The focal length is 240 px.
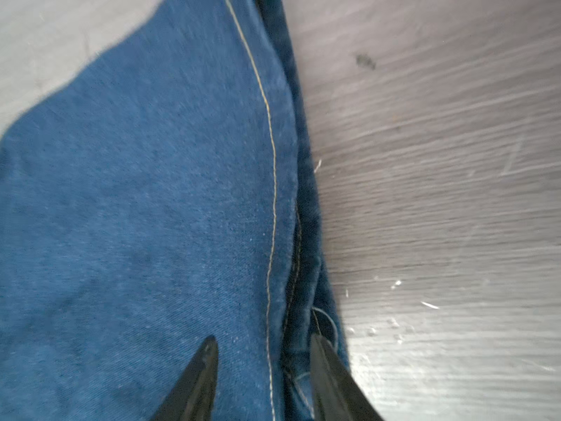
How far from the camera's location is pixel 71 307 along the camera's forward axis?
149 millimetres

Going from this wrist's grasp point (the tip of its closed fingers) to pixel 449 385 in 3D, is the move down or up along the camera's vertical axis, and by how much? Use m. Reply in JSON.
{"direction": "down", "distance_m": 0.031}

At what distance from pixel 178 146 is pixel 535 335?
0.197 metres

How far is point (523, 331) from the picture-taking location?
0.381ft

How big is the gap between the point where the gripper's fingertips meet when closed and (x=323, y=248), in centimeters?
6.1

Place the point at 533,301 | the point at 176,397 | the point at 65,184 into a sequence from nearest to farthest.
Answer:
the point at 176,397 < the point at 533,301 < the point at 65,184

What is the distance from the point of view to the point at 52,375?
0.149m

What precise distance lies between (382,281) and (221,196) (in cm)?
9.8

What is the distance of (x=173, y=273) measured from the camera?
0.436 ft

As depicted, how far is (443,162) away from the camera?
12.3cm

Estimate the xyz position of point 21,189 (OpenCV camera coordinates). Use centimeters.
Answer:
(-19.9, -1.5, 16.9)

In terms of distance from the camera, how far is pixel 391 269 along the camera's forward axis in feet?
0.423

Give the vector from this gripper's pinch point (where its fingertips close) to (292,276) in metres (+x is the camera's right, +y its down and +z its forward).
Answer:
(0.013, -0.016, 0.042)

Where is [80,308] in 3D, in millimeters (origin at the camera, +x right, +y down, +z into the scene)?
(-132, 60, 147)

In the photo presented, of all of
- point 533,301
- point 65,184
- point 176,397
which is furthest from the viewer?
point 65,184

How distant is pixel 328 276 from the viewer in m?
0.136

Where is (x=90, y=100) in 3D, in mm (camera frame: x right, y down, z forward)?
(-134, -72, 158)

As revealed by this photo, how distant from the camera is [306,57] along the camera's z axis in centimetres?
13.6

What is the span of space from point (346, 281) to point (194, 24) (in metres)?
0.162

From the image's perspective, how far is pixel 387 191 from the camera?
129 mm

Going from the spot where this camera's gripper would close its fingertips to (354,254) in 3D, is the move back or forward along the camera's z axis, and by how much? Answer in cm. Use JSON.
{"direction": "forward", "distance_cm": 3.9}

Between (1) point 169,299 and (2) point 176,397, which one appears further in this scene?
(1) point 169,299

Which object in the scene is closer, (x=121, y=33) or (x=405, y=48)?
(x=405, y=48)

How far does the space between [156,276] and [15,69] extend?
0.232m

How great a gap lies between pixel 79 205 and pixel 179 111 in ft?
0.309

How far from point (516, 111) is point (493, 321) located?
9.3 cm
